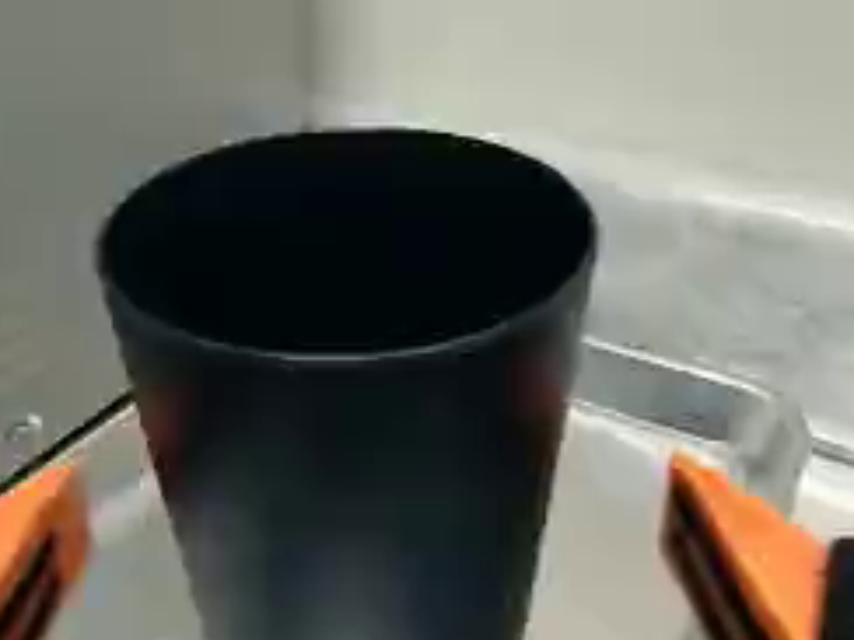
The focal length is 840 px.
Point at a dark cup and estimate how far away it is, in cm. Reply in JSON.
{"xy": [348, 309], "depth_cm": 19.8}
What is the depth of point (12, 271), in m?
0.27
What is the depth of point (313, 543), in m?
0.13
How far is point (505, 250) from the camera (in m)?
0.17
